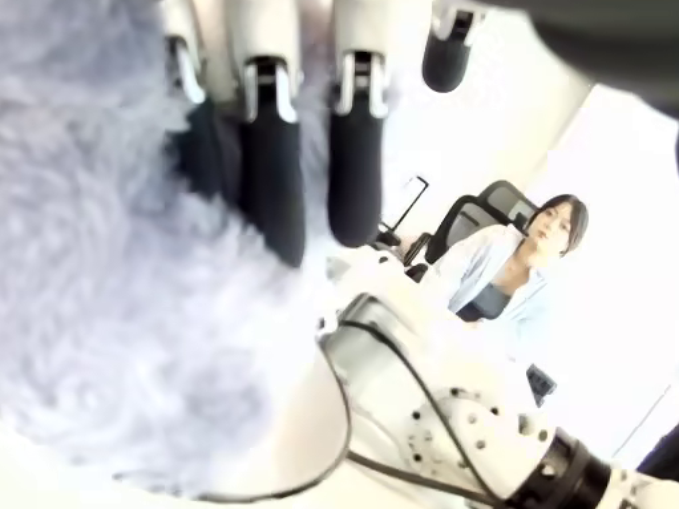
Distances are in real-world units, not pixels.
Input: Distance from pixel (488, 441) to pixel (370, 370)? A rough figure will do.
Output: 6 cm
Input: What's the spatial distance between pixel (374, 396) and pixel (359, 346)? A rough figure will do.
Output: 2 cm
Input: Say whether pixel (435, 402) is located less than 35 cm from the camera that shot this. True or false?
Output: true
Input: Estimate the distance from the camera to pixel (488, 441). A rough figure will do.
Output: 22 cm
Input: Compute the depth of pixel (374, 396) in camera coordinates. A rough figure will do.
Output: 24 cm
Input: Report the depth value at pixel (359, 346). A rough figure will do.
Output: 24 cm
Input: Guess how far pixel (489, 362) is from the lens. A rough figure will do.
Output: 24 cm
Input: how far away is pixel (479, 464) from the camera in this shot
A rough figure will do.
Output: 22 cm
